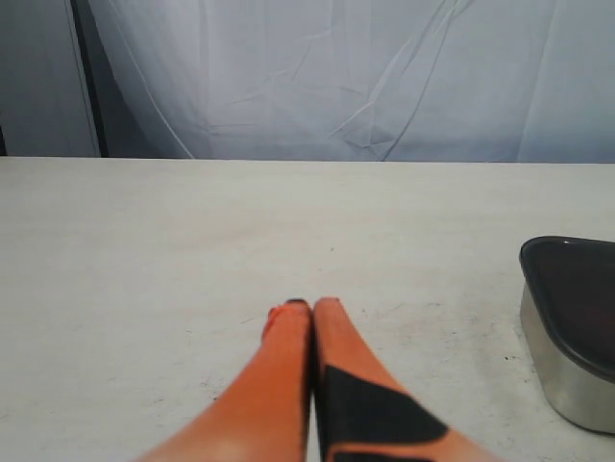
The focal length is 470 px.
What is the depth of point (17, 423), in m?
0.31
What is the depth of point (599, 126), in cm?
76.3
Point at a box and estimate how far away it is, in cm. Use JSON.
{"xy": [572, 385], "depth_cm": 31.4}
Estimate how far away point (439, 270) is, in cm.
47.4
